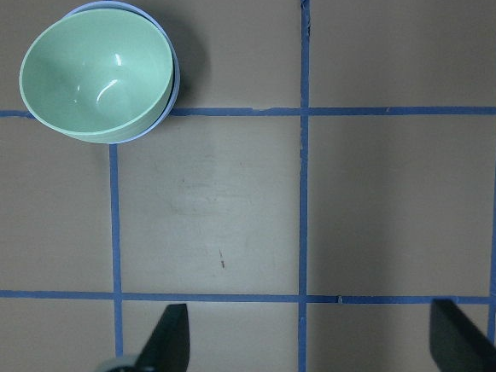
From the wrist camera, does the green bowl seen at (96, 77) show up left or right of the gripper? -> Left
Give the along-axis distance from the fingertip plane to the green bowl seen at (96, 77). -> 32.7 centimetres
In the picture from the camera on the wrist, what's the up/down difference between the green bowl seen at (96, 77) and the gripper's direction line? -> Up by 13.1 centimetres
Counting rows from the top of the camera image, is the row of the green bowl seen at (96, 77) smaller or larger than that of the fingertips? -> Smaller
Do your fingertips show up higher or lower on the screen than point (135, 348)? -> Higher
